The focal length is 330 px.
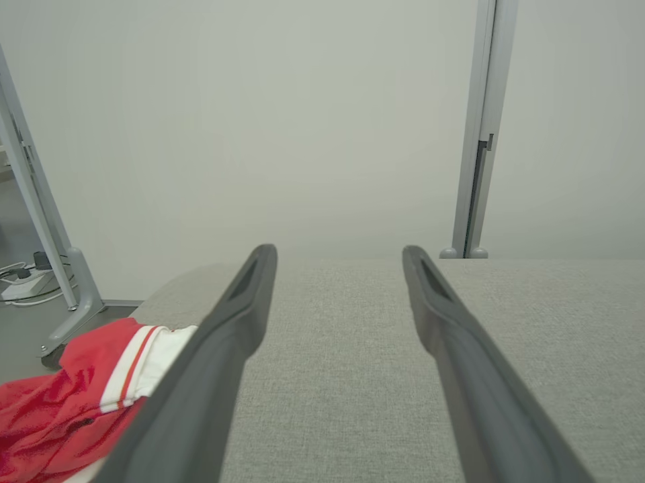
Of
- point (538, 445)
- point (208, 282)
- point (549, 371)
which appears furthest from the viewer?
point (208, 282)

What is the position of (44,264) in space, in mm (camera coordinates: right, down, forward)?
(-959, 80, 1196)

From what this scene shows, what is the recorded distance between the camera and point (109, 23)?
64.0cm

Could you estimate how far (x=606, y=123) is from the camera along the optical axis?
581 mm

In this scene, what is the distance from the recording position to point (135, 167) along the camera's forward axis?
765mm

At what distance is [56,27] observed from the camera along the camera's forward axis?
2.146 feet

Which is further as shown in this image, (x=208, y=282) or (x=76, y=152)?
(x=76, y=152)

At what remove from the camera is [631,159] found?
23.61 inches

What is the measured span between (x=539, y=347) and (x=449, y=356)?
289 mm

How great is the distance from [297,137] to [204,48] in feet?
0.784

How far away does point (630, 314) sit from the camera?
1.033ft

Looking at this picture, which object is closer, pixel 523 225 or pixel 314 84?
pixel 314 84

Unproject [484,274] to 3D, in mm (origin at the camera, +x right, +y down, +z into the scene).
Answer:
(214, 45, 421)

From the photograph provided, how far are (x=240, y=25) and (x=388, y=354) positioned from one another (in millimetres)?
629

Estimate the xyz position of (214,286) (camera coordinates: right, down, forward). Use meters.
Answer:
(-0.146, 0.062, 0.466)

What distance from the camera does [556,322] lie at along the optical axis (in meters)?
0.316

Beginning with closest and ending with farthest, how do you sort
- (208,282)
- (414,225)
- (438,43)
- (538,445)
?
(538,445) < (208,282) < (438,43) < (414,225)

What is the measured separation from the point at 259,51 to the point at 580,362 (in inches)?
26.85

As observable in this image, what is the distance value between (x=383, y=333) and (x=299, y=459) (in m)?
0.138

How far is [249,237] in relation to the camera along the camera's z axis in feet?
2.643

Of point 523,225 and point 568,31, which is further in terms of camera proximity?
point 523,225

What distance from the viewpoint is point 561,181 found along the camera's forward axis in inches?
25.34

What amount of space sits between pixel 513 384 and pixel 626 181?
83.6 cm
